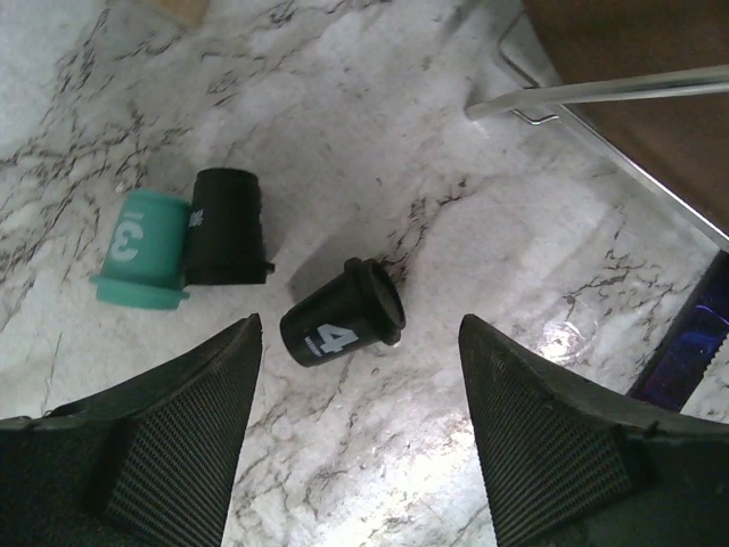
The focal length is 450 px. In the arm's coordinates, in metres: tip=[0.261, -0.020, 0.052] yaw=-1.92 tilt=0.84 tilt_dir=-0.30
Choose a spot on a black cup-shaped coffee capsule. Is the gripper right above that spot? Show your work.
Black cup-shaped coffee capsule: at (355, 312)
Spot straight below the gripper: (353, 324)
Gap right in the image ≈ 0.001 m
Gap up in the image ≈ 0.004 m
Image right, in the arm's axes = (cos(yaw), sin(yaw)) = (cos(-1.92), sin(-1.92)) = (-0.342, -0.940)
Image up, in the arm's axes = (-sin(yaw), cos(yaw)) = (0.940, -0.342)
Move = gap right × image right + gap up × image up = 0.001 × (-0.342, -0.940) + 0.004 × (0.940, -0.342) = (0.003, -0.002) m
New position = tip + move = (0.261, -0.020) + (0.003, -0.002) = (0.264, -0.022) m
Length of the move = √(0.003² + (-0.002)²) = 0.004 m
Lined up (within 0.02 m)? 0.004 < 0.02, so yes
